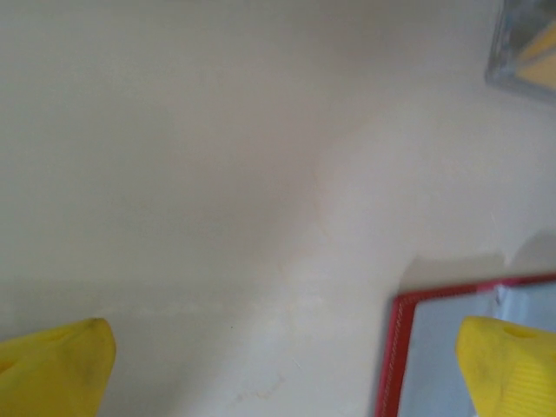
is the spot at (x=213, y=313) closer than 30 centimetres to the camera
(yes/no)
yes
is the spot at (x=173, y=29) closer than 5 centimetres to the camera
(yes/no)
no
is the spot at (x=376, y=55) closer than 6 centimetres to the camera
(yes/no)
no
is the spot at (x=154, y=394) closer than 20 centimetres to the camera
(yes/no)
yes
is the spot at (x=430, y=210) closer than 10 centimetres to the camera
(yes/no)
no
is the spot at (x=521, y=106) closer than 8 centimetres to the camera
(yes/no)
no
